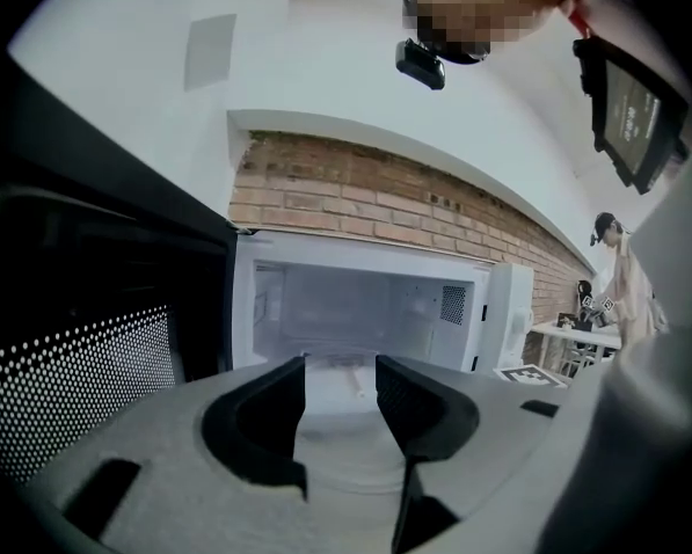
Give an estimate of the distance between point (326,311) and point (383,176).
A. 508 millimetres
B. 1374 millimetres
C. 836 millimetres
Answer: A. 508 millimetres
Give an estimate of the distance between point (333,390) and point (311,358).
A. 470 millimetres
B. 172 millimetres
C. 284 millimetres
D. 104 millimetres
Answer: D. 104 millimetres
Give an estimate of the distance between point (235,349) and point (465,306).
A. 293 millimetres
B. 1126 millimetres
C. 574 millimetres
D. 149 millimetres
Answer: A. 293 millimetres
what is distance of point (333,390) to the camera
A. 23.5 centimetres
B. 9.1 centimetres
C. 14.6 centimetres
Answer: A. 23.5 centimetres
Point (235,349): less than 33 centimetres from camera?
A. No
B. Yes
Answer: B. Yes
